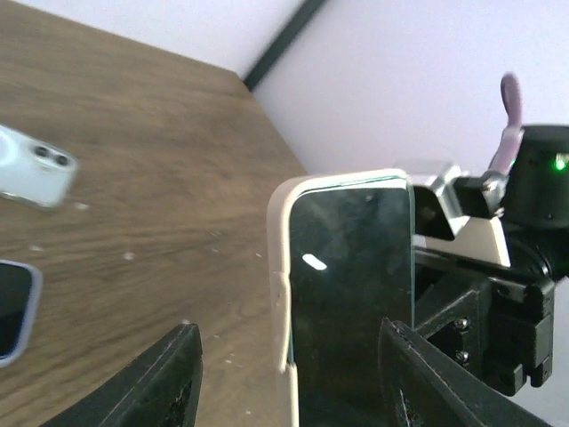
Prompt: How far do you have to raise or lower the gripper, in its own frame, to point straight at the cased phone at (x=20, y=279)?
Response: down: 77 millimeters

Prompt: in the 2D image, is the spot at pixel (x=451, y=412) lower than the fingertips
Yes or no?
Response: yes

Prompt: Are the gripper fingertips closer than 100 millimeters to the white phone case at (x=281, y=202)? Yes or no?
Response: yes

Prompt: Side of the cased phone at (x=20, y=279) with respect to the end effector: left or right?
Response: left

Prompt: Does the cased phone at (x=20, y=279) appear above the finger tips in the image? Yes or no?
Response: yes

